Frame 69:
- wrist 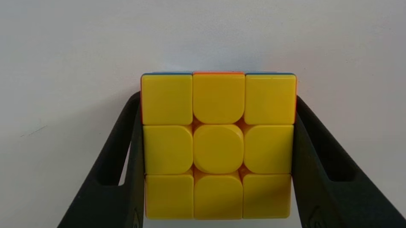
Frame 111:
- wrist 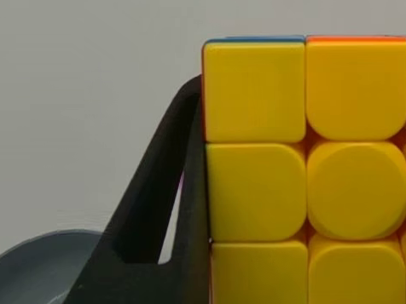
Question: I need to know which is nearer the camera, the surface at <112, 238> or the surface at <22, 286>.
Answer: The surface at <112, 238>.

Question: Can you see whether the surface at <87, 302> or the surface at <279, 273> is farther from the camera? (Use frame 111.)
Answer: The surface at <279, 273>.

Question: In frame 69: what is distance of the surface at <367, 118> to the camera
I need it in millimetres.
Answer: 159 mm.

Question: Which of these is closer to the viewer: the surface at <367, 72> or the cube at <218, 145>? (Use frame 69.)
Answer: The cube at <218, 145>.

